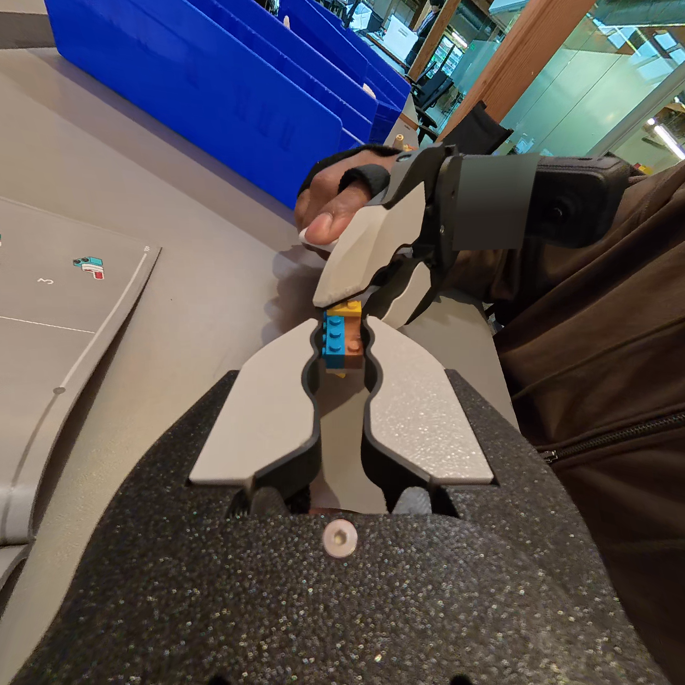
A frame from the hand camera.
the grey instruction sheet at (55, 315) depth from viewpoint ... 13.8 cm
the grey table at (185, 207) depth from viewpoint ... 24.5 cm
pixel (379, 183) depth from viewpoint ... 15.4 cm
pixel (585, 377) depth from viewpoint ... 27.3 cm
